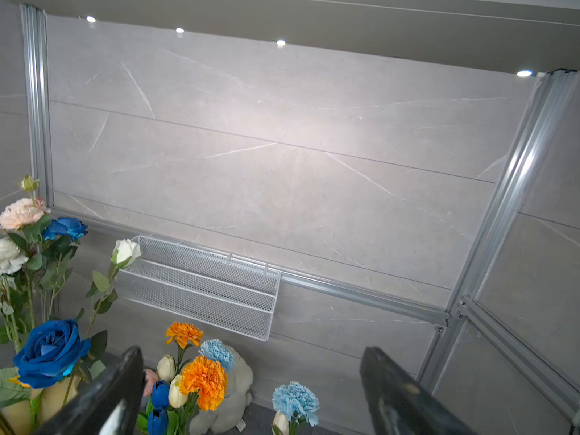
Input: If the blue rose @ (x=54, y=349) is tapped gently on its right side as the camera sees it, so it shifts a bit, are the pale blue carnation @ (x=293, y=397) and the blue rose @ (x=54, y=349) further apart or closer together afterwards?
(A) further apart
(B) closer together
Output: A
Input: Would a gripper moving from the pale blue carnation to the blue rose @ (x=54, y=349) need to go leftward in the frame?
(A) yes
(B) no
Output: A
